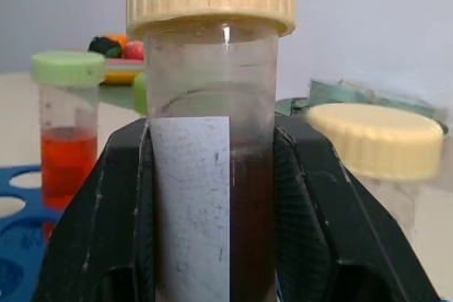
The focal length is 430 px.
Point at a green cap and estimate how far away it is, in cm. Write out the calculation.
Pixel: (56, 68)
Edge pixels: (31, 69), (104, 69)
Size in pixels = 104 - 31 = 73 px
Actual size ≈ 3.6 cm
Depth = focal length × actual size / size in pixels = 430 × 3.6 / 73 = 21.2 cm
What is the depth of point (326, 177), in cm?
6.7
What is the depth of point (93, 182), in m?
0.069
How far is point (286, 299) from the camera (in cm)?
7.3
